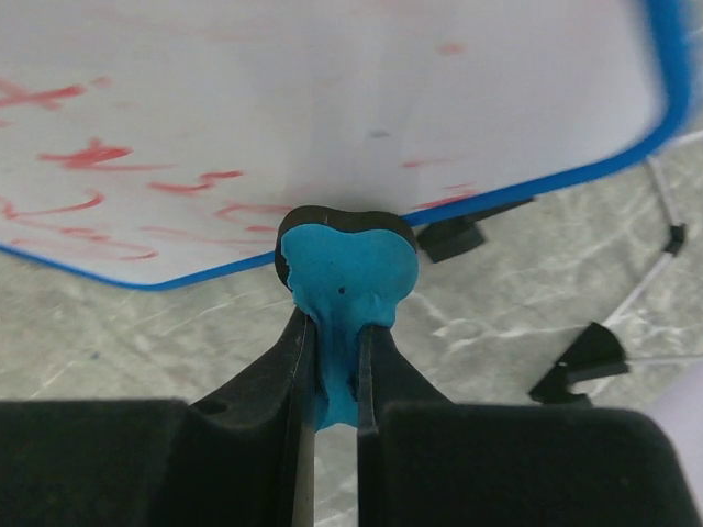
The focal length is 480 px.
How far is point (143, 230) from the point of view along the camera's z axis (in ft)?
0.517

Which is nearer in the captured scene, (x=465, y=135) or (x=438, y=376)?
(x=465, y=135)

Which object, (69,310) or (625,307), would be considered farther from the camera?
(625,307)

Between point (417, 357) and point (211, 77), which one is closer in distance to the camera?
point (211, 77)

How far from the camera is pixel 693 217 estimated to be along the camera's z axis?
35.2 cm

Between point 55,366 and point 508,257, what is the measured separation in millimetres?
245

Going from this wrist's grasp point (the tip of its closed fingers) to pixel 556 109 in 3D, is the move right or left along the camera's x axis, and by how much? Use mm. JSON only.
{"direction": "right", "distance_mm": 43}

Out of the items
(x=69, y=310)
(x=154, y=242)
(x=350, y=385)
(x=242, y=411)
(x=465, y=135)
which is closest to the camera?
(x=242, y=411)

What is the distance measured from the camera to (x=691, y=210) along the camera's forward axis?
34.9 cm

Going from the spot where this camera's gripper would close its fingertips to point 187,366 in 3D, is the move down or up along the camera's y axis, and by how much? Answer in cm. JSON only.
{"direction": "down", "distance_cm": 3.2}

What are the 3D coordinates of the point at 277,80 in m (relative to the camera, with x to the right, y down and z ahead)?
(-0.014, -0.036, 0.093)

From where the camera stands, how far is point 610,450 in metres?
0.033

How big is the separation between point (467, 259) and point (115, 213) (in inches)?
7.64

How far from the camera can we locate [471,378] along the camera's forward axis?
11.98 inches

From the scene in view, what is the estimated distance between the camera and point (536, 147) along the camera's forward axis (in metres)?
0.103

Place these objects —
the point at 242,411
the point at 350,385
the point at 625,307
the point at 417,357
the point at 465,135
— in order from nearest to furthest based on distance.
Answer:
the point at 242,411 → the point at 465,135 → the point at 350,385 → the point at 417,357 → the point at 625,307

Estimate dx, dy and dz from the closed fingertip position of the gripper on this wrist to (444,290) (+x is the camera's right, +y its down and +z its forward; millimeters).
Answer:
(57, -2, 130)

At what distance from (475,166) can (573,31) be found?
0.126 ft

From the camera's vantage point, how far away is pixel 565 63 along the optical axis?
0.272ft

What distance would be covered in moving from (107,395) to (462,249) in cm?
18.4

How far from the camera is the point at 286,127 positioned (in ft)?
0.344

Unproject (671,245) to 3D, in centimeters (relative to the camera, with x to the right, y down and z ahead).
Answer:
(23.7, -1.3, 34.4)

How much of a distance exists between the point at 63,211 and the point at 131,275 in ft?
0.177

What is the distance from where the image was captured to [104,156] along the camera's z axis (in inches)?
4.76

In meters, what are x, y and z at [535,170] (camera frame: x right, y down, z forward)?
(0.043, -0.022, 0.110)

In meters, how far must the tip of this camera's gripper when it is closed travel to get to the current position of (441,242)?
0.110

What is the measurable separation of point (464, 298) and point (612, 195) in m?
0.129
